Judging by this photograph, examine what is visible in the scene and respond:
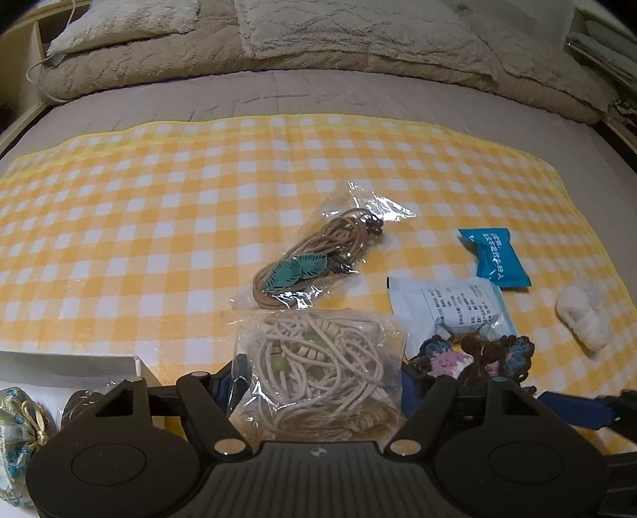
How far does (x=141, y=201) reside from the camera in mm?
250

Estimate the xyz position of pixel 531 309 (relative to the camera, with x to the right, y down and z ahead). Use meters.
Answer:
(0.196, 0.016, 0.223)

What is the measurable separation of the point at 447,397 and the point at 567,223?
42.2cm

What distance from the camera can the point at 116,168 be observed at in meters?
0.271

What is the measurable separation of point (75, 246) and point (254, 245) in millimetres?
181

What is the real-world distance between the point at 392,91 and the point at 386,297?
479 mm

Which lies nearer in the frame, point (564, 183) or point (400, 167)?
point (400, 167)

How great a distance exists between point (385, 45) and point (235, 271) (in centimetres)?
66.6

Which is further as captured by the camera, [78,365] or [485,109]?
[485,109]

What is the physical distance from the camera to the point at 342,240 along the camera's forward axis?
0.232 m

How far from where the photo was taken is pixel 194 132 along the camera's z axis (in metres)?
0.324

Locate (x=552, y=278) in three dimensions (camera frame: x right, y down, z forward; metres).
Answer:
(0.252, -0.014, 0.249)

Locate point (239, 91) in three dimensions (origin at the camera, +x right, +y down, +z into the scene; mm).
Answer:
(-139, -346, 417)

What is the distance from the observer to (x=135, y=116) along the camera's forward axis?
0.350 metres

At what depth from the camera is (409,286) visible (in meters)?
0.220

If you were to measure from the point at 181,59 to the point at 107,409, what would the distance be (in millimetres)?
662

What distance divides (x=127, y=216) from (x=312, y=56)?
1.763 ft

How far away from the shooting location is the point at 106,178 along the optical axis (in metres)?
0.261

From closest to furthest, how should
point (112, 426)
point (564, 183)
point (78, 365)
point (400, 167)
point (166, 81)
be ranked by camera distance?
point (112, 426), point (78, 365), point (400, 167), point (564, 183), point (166, 81)

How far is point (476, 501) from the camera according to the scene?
40 mm

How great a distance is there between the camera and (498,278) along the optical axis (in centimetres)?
22.4

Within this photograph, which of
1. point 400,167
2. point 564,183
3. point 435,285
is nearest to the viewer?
point 435,285

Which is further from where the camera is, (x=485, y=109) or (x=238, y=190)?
(x=485, y=109)
